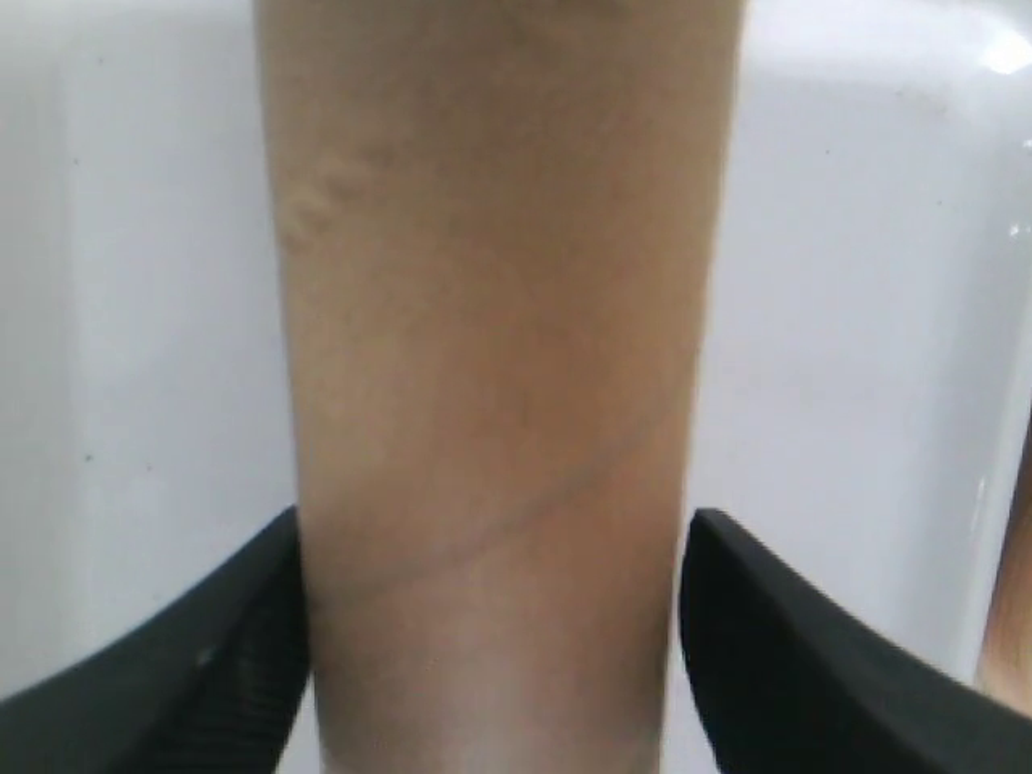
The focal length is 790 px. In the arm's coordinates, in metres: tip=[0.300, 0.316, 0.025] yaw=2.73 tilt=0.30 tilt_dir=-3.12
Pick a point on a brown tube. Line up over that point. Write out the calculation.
Brown tube: at (495, 168)
Spot straight below the gripper: (510, 565)
Error right in the picture ≈ -0.010 m
Error up in the picture ≈ 0.059 m
Picture right, in the arm's axes = (cos(yaw), sin(yaw)) = (cos(2.73), sin(2.73)) = (-0.916, 0.400)
Picture up, in the arm's axes = (-sin(yaw), cos(yaw)) = (-0.400, -0.916)
Move = error right × picture right + error up × picture up = -0.010 × (-0.916, 0.400) + 0.059 × (-0.400, -0.916) = (-0.014, -0.058) m
New position = tip + move = (0.300, 0.316) + (-0.014, -0.058) = (0.286, 0.258) m
Distance to move = √((-0.014)² + (-0.058)²) = 0.060 m
Lined up already (within 0.02 m)? 0.060 ≥ 0.02, so no
